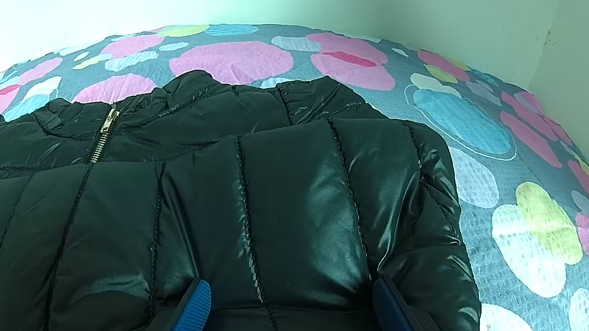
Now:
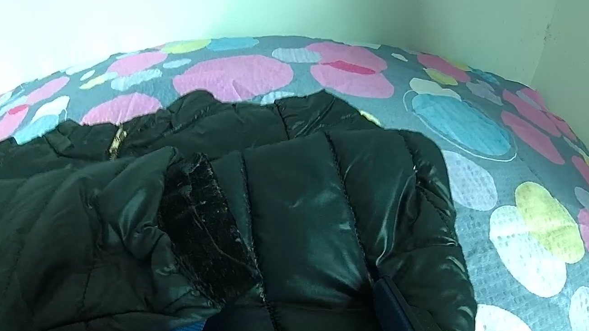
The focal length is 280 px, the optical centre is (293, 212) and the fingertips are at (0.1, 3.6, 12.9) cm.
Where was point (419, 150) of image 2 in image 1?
[424, 144]
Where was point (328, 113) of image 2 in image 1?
[331, 100]
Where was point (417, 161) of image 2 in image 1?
[421, 156]
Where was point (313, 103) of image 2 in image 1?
[316, 88]
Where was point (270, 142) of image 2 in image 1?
[271, 127]
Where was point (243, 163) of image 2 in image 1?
[240, 151]
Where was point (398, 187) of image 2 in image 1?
[404, 183]
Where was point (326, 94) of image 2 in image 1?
[330, 80]
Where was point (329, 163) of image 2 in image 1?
[333, 153]
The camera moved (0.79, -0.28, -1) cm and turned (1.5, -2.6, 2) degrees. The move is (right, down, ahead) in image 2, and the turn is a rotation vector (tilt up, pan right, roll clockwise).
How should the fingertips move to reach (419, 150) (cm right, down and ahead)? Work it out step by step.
In image 1: (424, 144)
Lens distortion: too large to triangulate
Depth ≈ 15.5 cm
Right of the camera ≈ 7.7 cm
Down from the camera ≈ -3.8 cm
Offset = (right, down, depth) − fingertips = (7.7, -3.8, 15.5) − (0.1, 3.6, 12.9) = (7.6, -7.4, 2.6) cm
Between the fingers? no
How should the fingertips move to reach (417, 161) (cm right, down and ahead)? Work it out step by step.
In image 1: (421, 156)
Lens distortion: too large to triangulate
Depth ≈ 14.9 cm
Right of the camera ≈ 7.2 cm
Down from the camera ≈ -3.0 cm
Offset = (right, down, depth) − fingertips = (7.2, -3.0, 14.9) − (0.1, 3.6, 12.9) = (7.1, -6.6, 2.0) cm
Between the fingers? no
